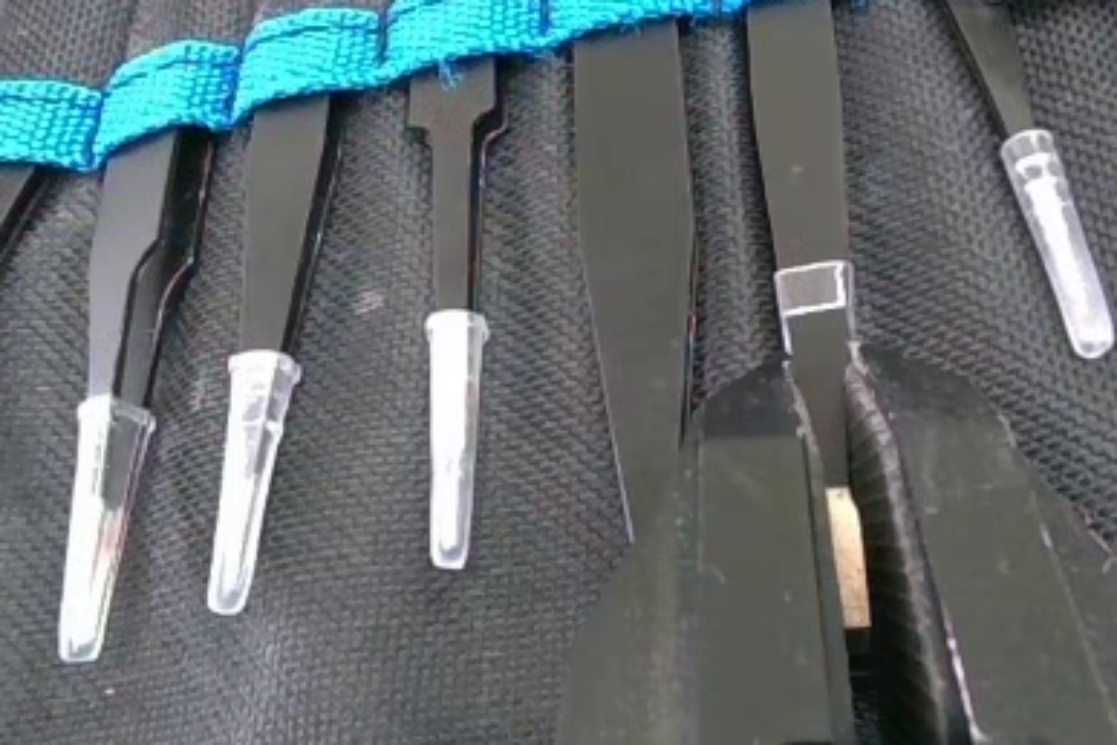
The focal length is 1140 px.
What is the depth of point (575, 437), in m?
0.11
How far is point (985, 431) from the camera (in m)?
0.08
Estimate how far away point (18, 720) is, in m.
0.10
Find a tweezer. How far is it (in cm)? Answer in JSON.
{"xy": [154, 183], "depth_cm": 12.5}
